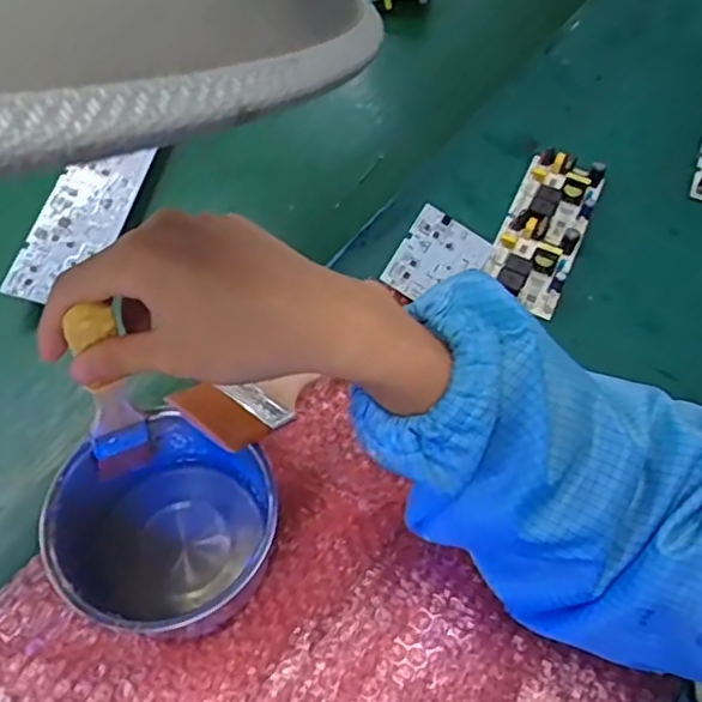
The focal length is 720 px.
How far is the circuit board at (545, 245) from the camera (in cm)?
57.7
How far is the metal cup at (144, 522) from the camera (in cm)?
41.4
